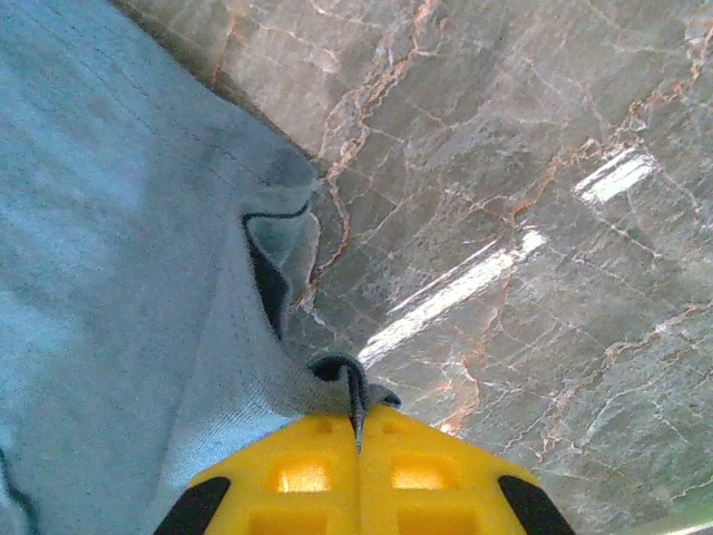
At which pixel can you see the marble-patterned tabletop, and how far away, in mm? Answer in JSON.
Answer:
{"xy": [535, 167], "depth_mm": 106}

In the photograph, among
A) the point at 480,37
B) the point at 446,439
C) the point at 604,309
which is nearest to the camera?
the point at 446,439

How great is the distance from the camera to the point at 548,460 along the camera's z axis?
0.483ft

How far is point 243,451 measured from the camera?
0.07 metres

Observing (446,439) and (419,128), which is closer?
(446,439)

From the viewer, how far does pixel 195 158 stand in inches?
4.57

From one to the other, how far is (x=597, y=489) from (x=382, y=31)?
161 millimetres

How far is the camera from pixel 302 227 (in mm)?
123

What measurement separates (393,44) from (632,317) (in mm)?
96

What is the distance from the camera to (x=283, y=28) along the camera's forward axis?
10.1 centimetres

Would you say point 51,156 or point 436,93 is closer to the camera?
point 436,93

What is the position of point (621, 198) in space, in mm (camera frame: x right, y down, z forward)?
(64, -16, 107)

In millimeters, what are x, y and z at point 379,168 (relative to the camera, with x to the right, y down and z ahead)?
(5, -25, 113)

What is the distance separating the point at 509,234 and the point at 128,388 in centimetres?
14.3

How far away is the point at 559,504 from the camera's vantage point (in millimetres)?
156

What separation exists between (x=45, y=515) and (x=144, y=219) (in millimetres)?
174

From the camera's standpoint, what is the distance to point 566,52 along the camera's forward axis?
95 millimetres

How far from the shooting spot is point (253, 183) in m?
0.12

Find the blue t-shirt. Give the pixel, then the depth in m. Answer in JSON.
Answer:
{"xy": [351, 385], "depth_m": 0.097}
